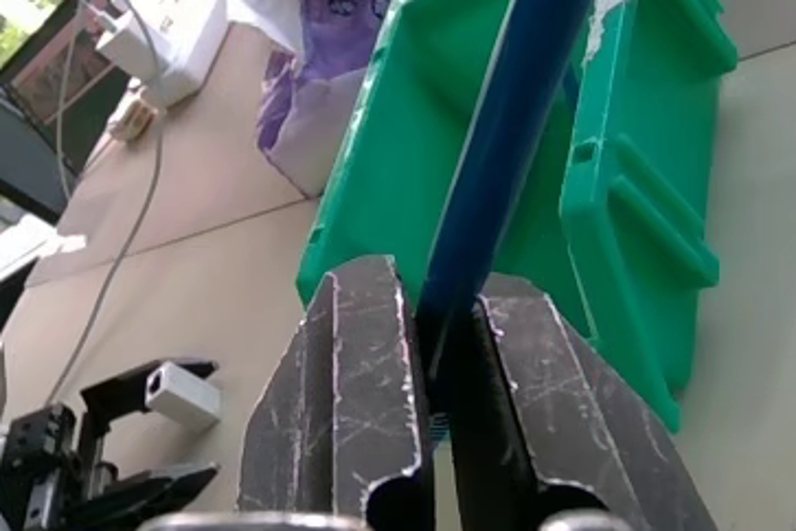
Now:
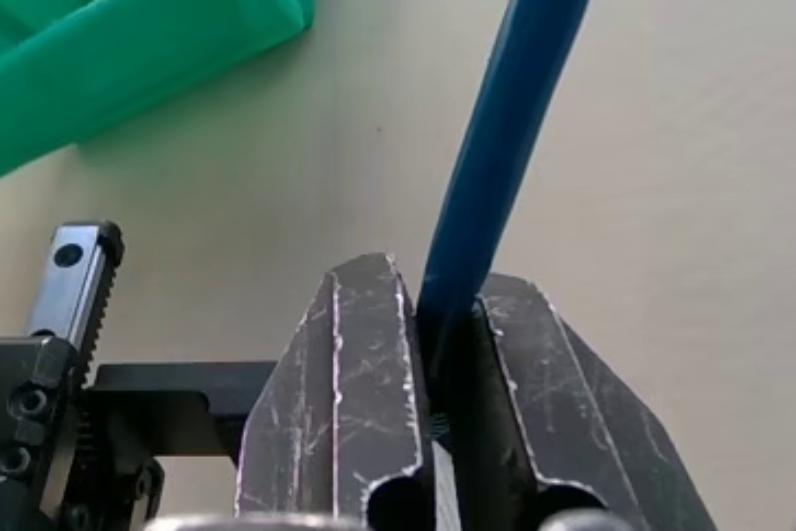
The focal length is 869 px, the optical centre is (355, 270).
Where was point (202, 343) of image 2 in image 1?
out of view
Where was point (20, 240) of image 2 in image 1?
hidden
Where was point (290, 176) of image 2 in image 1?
hidden
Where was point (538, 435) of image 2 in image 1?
on the gripper
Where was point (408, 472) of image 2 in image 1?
on the gripper
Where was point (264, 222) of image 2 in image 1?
out of view
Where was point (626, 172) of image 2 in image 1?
out of view
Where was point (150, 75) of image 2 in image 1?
hidden
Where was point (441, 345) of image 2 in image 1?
on the gripper
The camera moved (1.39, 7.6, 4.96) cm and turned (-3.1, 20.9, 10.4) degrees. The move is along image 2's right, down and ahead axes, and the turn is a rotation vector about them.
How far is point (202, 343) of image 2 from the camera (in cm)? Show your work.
In image 1: out of view, so can't triangulate
Depth ≈ 21.8 cm
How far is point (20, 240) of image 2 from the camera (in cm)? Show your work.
In image 1: hidden, so can't triangulate
Depth ≈ 28.2 cm
